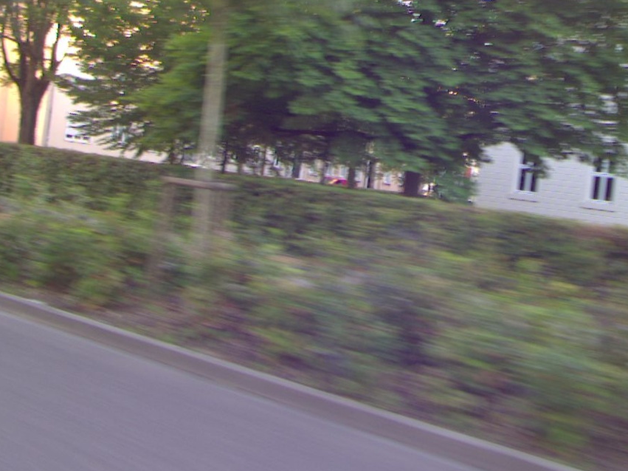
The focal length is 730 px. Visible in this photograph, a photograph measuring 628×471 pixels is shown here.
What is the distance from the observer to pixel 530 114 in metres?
15.2

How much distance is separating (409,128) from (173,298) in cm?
778

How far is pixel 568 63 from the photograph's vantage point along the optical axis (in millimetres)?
14931

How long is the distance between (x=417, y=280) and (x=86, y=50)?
58.1ft

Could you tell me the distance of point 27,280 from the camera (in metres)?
8.41

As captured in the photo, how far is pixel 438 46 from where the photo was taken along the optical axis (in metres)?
15.0

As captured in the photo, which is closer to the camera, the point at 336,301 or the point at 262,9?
the point at 336,301

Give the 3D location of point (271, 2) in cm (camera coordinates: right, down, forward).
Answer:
(-36, -199, 648)

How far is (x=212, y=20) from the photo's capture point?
7790mm

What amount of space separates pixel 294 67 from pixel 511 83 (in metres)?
4.65

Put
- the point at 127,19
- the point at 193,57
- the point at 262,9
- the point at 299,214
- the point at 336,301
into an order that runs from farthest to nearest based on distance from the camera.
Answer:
the point at 127,19
the point at 193,57
the point at 299,214
the point at 262,9
the point at 336,301

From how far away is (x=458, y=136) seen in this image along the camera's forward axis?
1882cm

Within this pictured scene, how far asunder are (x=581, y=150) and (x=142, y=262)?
1068cm

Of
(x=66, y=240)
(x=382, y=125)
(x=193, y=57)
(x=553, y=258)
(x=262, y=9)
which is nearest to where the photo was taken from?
(x=262, y=9)

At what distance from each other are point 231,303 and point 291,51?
7275 millimetres

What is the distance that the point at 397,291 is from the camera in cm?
587

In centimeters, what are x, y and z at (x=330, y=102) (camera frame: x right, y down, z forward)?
(35, -241, 1371)

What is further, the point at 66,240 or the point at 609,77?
the point at 609,77

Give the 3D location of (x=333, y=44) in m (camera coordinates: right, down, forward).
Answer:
(0.42, -3.70, 14.57)

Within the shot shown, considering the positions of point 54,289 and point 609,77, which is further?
point 609,77

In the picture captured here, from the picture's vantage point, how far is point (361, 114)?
46.8 ft

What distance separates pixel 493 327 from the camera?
5417mm

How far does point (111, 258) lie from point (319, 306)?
7.54ft
